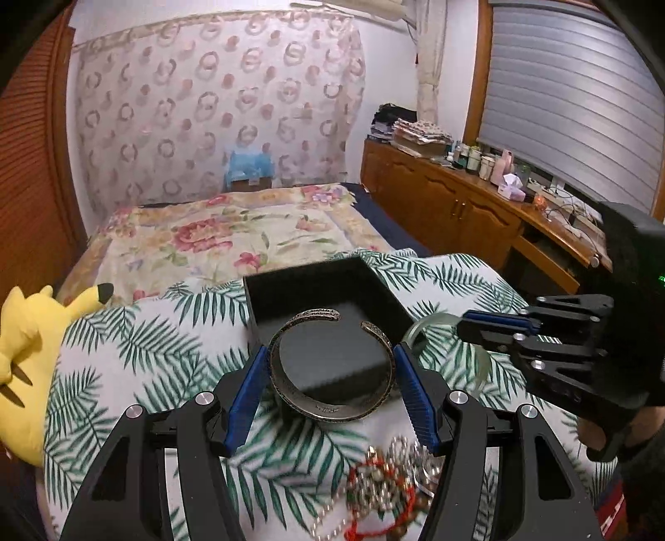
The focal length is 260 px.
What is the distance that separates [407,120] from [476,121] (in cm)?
56.7

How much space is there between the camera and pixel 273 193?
4.180 ft

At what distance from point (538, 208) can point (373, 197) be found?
53.43 inches

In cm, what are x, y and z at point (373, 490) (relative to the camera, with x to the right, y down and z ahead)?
(3.0, 15.0, 13.9)

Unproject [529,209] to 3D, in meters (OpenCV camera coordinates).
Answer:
(1.037, -0.389, 1.011)

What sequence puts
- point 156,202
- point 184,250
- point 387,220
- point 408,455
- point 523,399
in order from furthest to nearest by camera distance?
point 156,202 > point 387,220 > point 184,250 > point 523,399 > point 408,455

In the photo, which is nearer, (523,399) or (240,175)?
(523,399)

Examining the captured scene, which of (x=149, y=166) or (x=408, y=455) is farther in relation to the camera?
(x=149, y=166)

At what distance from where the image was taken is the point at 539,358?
0.358 ft

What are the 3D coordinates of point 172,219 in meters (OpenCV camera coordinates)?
(-0.764, -0.307, 1.023)

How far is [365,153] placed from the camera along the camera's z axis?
2.043m

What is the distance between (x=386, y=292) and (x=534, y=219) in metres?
1.152

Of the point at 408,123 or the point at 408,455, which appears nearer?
the point at 408,455

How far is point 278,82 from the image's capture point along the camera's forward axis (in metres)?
1.431

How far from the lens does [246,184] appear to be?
5.464ft

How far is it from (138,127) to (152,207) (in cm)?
83.8

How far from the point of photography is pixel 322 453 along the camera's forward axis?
17.0 cm

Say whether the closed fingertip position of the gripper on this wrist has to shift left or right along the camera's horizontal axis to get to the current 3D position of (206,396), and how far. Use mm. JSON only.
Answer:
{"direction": "left", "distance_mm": 41}

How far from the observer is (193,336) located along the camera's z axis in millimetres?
240

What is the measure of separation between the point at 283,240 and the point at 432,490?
916mm

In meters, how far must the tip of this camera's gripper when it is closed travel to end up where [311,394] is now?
0.053

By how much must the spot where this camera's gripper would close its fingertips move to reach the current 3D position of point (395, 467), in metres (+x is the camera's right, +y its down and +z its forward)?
(0.048, 0.104, 0.021)

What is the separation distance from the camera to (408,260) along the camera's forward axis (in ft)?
1.272

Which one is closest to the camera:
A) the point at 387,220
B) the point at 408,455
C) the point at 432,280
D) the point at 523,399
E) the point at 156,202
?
the point at 408,455

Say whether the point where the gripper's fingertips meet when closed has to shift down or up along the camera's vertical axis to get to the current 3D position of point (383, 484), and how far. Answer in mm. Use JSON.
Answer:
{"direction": "down", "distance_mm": 112}

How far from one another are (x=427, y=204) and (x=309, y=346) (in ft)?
5.105

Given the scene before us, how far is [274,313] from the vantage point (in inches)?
10.59
